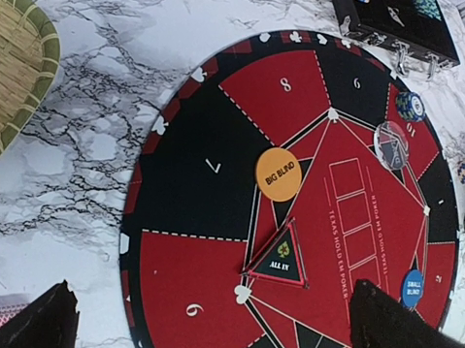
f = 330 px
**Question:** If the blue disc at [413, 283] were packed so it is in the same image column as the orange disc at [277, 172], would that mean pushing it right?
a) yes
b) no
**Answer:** b

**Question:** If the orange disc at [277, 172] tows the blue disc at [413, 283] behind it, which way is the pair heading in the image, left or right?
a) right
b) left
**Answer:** b

